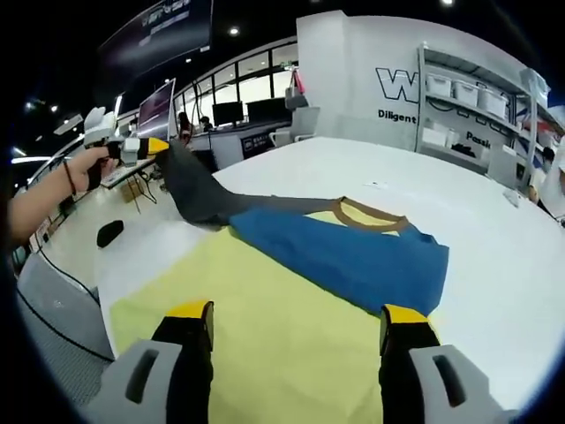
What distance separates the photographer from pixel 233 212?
336 millimetres

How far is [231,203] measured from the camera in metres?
0.36

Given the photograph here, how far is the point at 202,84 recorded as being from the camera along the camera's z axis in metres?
3.76

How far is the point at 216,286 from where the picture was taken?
0.20 metres

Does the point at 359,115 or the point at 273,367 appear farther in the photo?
the point at 359,115

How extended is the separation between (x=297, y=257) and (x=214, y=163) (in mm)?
2436

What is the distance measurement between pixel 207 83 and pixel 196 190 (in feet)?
17.93

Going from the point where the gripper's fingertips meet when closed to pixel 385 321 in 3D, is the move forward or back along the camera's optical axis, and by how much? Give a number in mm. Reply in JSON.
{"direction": "back", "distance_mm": 41}

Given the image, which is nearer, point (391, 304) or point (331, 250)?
point (391, 304)

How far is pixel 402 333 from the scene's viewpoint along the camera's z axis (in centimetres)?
6.8

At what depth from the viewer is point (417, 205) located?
33.5cm

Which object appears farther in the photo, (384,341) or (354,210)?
(354,210)

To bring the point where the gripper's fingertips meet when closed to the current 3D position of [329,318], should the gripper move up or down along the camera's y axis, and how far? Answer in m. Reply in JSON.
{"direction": "down", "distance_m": 0.041}

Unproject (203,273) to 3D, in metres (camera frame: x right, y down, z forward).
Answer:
(-0.119, 0.069, 0.220)

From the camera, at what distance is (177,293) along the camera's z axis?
0.625 feet

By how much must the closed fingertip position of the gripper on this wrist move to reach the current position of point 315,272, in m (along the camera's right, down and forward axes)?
(0.015, 0.005, 0.085)

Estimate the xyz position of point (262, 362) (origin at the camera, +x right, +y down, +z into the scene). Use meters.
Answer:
(-0.027, 0.125, 0.129)

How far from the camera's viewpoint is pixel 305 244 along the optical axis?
0.25 meters

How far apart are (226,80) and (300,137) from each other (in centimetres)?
347.1

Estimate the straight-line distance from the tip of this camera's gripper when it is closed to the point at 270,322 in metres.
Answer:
0.07

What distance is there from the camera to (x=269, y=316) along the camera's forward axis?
0.559 ft

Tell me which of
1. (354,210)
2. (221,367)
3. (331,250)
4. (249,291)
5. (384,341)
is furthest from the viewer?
(354,210)

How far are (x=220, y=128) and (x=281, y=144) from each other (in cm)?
107.4

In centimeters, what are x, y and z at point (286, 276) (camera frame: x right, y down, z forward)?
(-0.8, 6.5, 21.5)

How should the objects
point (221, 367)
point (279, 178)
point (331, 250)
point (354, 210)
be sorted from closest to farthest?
point (221, 367)
point (331, 250)
point (354, 210)
point (279, 178)

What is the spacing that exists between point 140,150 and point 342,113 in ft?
8.16

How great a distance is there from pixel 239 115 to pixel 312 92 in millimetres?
1203
